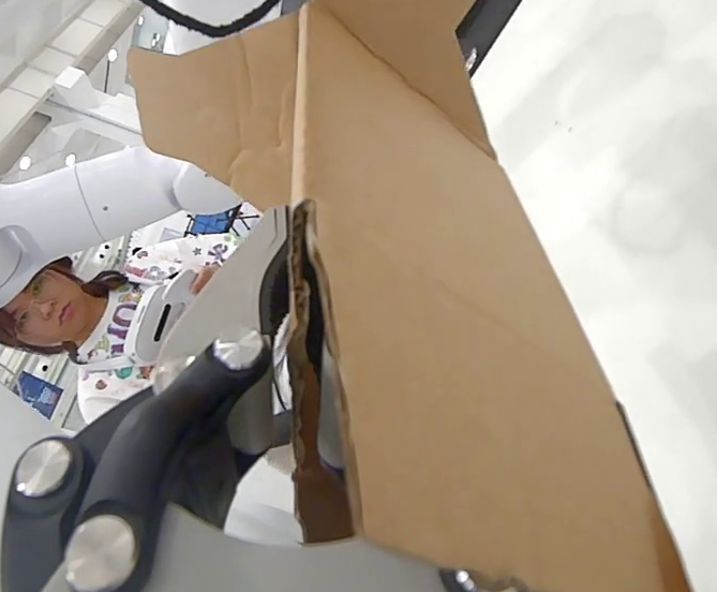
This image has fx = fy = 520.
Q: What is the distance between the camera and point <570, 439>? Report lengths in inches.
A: Approx. 4 in.
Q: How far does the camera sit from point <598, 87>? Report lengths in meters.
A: Approx. 0.37 m.
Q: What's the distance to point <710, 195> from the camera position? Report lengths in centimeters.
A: Approx. 27 cm.
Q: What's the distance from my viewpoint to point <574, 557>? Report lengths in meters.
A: Approx. 0.08 m.
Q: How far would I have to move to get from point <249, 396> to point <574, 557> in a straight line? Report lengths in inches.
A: Approx. 2 in.
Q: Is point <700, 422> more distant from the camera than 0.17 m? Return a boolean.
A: True
